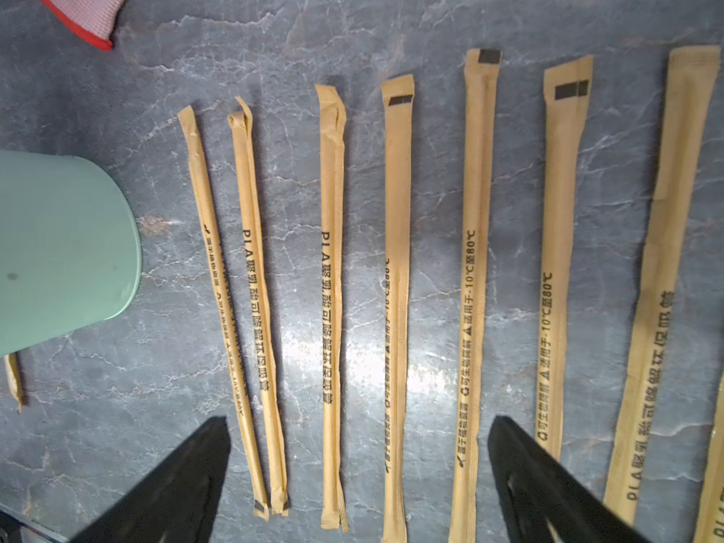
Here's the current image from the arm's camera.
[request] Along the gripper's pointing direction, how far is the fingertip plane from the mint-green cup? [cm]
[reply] 6.7
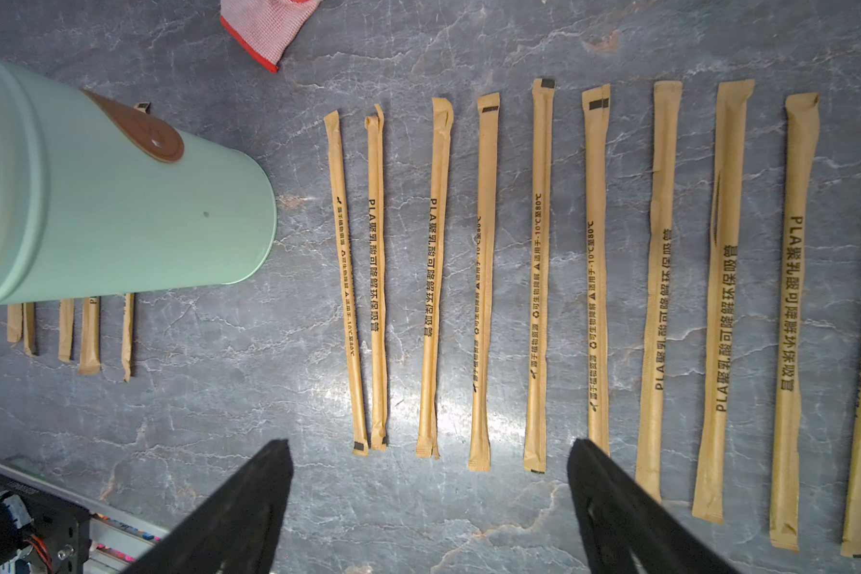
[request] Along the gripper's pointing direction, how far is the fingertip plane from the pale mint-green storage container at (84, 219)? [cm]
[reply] 7.6
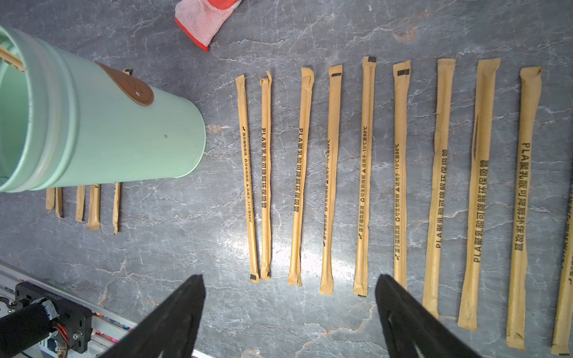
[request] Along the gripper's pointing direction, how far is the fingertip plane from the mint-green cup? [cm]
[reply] 7.5
